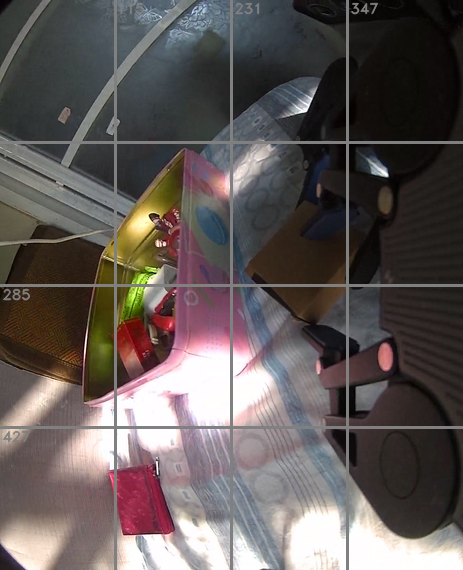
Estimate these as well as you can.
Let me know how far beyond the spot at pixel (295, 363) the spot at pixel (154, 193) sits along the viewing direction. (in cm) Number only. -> 21.4
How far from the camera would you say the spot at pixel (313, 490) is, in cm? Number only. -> 12.3
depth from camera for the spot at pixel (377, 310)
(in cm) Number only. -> 14.7
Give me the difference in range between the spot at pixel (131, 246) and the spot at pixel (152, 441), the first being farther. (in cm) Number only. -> 20.9
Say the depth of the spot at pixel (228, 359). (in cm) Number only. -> 19.8
